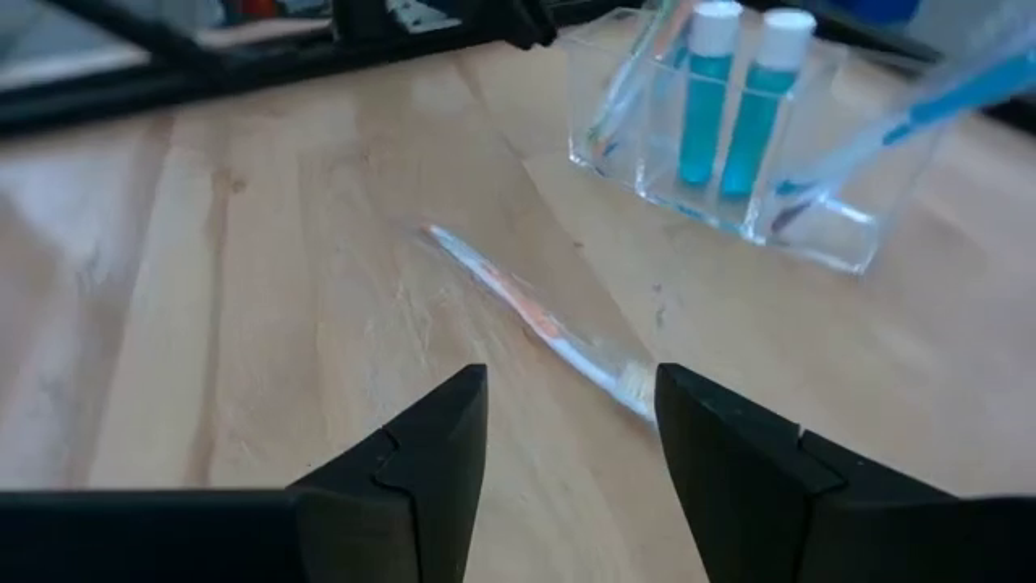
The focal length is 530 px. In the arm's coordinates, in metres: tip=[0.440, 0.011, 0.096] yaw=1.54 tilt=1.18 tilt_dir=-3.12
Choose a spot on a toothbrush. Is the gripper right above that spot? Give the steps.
Toothbrush: pixel (627, 386)
Spot straight below the gripper: (583, 561)
Offset right in the picture ≈ 0.024 m
Offset up in the picture ≈ 0.069 m
Picture right, in the arm's axes = (cos(yaw), sin(yaw)) = (cos(1.54), sin(1.54)) = (0.031, 1.000)
Picture up, in the arm's axes = (-sin(yaw), cos(yaw)) = (-1.000, 0.031)
Move = offset right * picture right + offset up * picture up = 0.024 * (0.031, 1.000) + 0.069 * (-1.000, 0.031) = (-0.068, 0.026) m
Target = tip + move = (0.440, 0.011) + (-0.068, 0.026) = (0.372, 0.037) m
Distance to move = sqrt((-0.068)^2 + 0.026^2) = 0.073 m
Lined up (within 0.02 m)? 0.073 >= 0.02, so no
